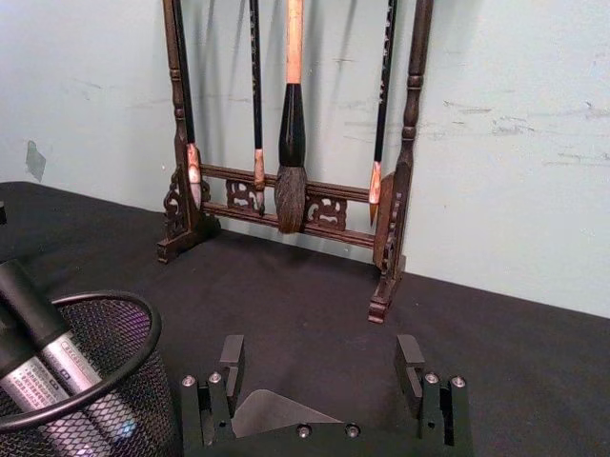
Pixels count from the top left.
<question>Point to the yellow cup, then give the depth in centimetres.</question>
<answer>I don't see a yellow cup.</answer>
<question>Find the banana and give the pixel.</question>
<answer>This photo doesn't show any banana.</answer>
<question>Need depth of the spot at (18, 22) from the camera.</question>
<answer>57.6 centimetres</answer>
